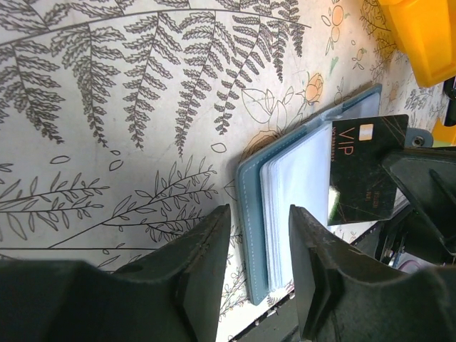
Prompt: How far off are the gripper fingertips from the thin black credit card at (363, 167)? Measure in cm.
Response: 9.7 centimeters.

